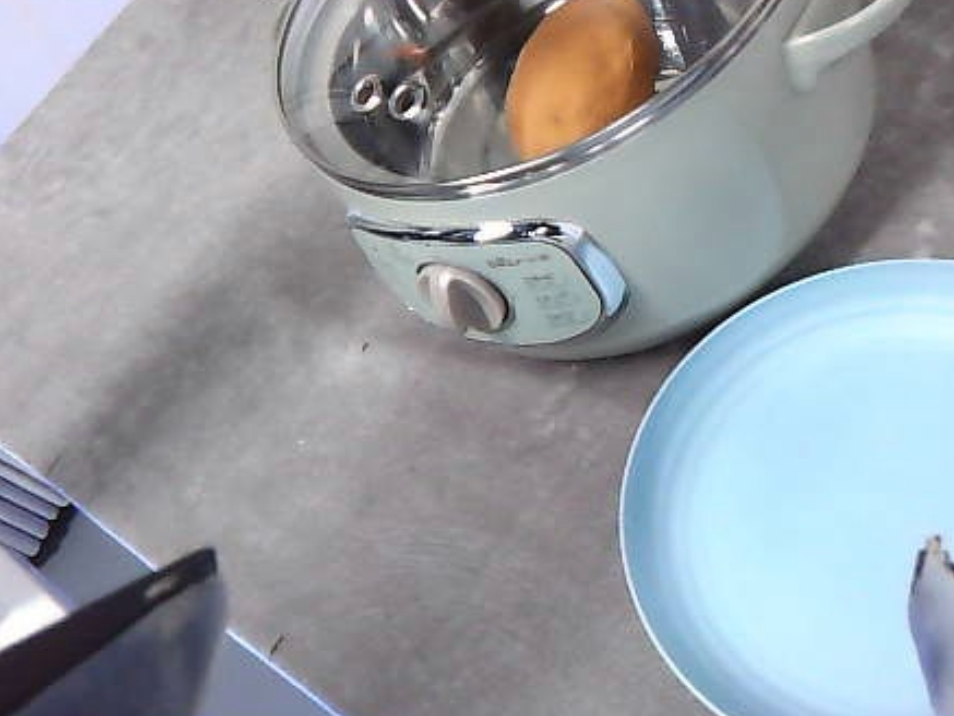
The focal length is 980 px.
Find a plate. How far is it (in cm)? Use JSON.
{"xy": [887, 404], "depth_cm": 39.2}
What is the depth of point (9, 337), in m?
0.654
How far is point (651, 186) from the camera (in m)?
0.350
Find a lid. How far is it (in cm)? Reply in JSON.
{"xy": [402, 44], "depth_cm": 46.4}
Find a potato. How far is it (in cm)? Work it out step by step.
Pixel: (586, 66)
Endpoints: (507, 110), (652, 25)
Size in pixels = sqrt((652 - 507)^2 + (110 - 25)^2) = 168 px
Real size ≈ 7.5 cm
Depth = focal length * real size / size in pixels = 980 * 7.5 / 168 = 43.8 cm
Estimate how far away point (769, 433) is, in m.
0.405
